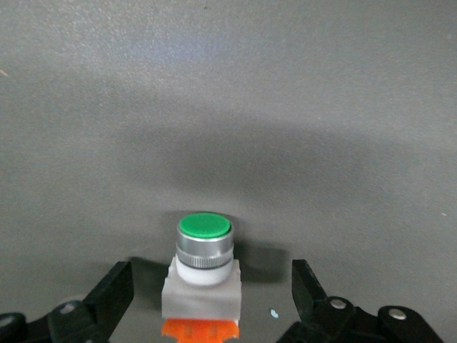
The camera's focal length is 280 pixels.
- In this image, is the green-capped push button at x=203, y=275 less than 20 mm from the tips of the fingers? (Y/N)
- N.
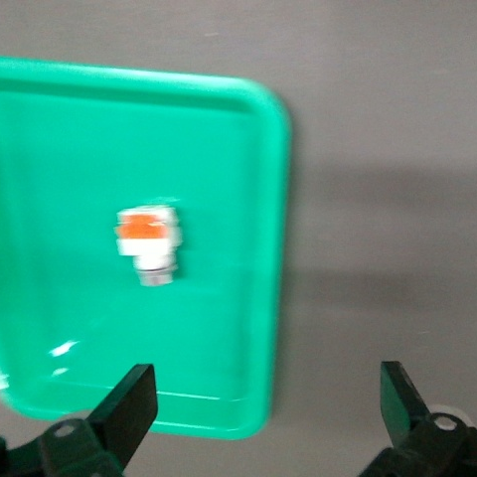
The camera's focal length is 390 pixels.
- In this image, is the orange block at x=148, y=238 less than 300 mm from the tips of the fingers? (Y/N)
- Y.
